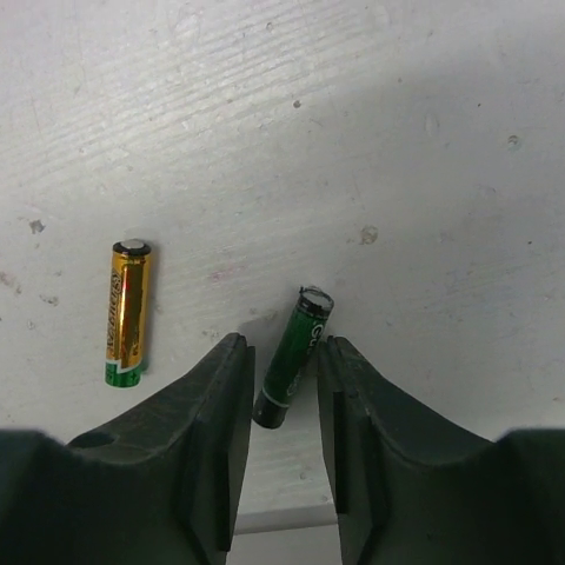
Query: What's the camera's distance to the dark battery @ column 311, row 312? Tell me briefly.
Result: From the lens, the dark battery @ column 311, row 312 is about 14.1 cm away.
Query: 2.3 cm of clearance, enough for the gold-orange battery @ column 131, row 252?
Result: Yes
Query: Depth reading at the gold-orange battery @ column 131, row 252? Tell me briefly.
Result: Measured from the camera, the gold-orange battery @ column 131, row 252 is 13.8 cm away.
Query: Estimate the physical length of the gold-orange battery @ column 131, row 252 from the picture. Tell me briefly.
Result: Judging from the image, the gold-orange battery @ column 131, row 252 is about 4.4 cm long.
